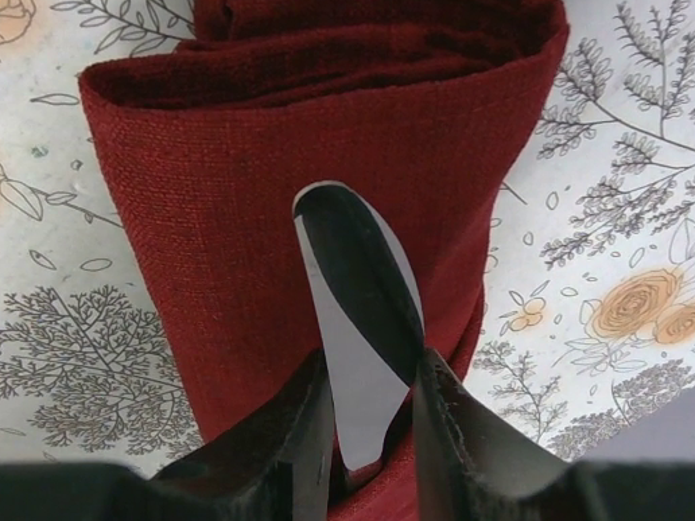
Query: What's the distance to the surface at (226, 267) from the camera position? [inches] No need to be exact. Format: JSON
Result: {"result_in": 5}
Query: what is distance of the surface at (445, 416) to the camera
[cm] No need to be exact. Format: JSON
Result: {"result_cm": 9}
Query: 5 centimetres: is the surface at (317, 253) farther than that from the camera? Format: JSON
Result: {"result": true}
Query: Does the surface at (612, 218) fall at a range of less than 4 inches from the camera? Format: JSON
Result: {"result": false}
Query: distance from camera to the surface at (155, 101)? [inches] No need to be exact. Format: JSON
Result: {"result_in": 4}
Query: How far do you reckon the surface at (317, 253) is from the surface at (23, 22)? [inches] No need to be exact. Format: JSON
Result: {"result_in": 3}
